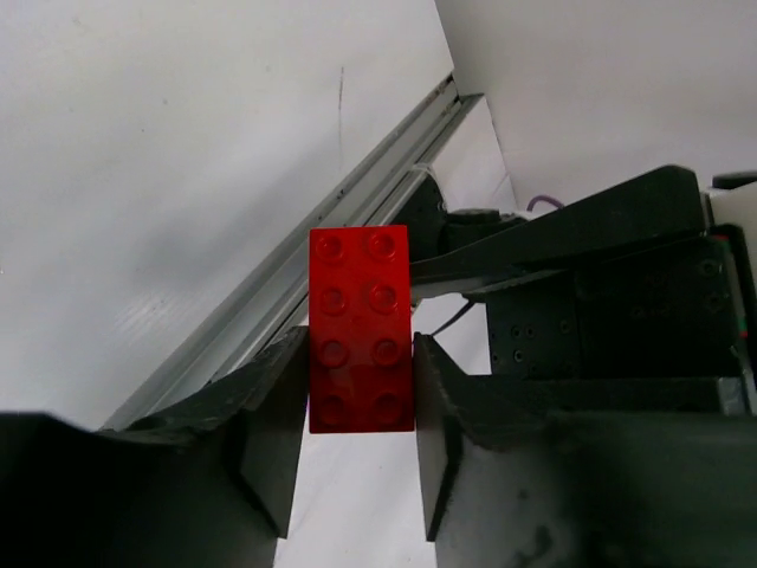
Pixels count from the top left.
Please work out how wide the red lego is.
The estimated width of the red lego is 30 mm.
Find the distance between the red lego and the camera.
Relative to the camera, the red lego sits at a depth of 142 mm.
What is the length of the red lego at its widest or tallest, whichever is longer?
In real life, the red lego is about 63 mm long.
